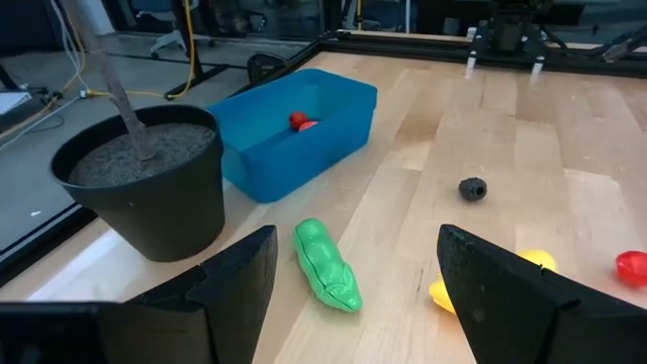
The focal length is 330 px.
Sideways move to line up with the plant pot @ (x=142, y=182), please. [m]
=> 0.129 m to the left
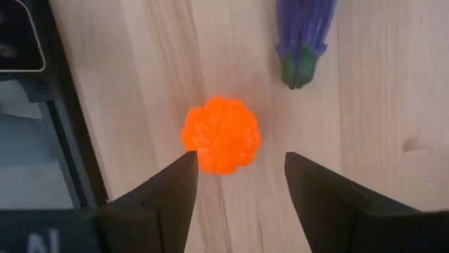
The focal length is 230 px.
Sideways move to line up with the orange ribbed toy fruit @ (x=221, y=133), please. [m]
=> 0.012 m to the left
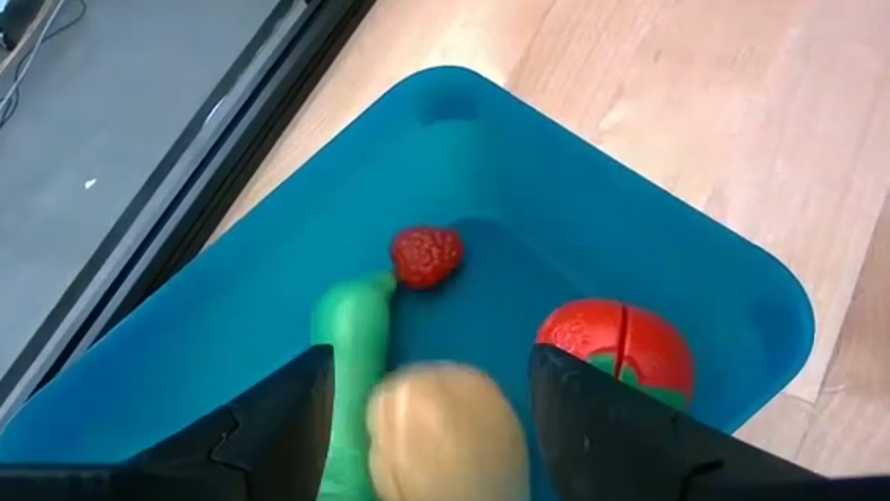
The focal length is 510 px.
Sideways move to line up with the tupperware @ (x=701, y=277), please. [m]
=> 0.061 m to the right
